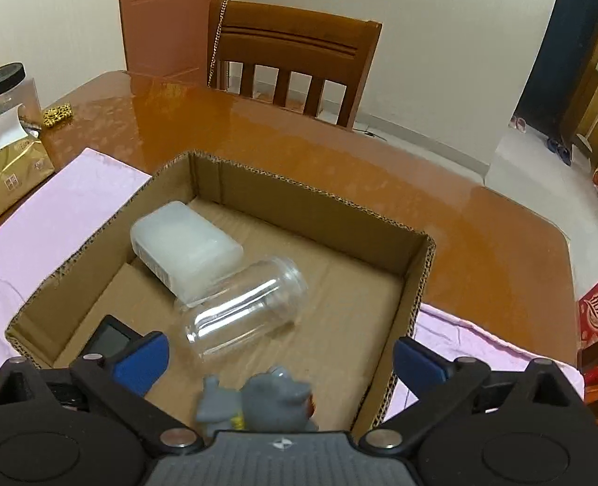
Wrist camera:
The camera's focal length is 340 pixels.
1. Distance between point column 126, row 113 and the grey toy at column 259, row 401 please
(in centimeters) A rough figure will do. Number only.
53
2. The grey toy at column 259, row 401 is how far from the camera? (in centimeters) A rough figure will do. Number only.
20
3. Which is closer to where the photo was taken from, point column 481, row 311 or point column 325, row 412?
point column 325, row 412
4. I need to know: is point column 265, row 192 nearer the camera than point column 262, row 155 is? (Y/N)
Y
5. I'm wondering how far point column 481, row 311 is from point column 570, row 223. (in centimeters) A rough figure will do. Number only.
216
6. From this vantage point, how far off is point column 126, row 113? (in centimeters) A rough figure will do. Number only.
52
